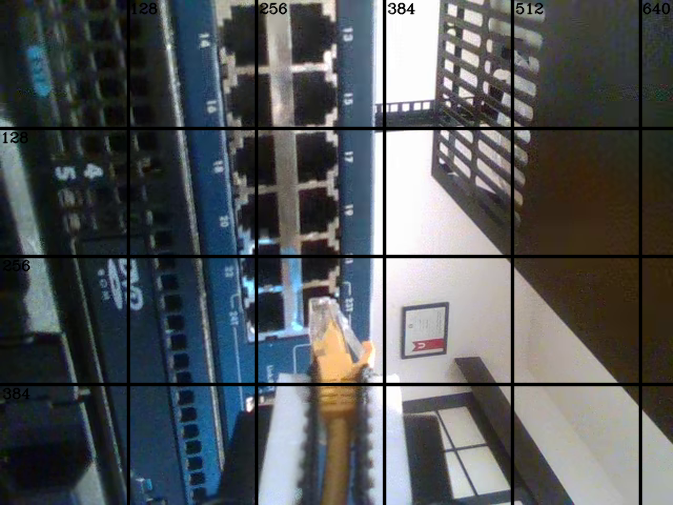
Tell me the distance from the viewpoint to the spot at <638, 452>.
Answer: 11.5 ft.
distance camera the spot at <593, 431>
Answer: 13.0 ft.
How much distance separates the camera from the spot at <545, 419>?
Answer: 14.2 ft.
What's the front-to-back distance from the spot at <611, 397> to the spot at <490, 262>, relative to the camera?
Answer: 2.0 ft.
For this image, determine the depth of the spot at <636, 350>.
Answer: 1.1 ft.
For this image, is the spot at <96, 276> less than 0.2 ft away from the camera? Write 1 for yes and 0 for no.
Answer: 0
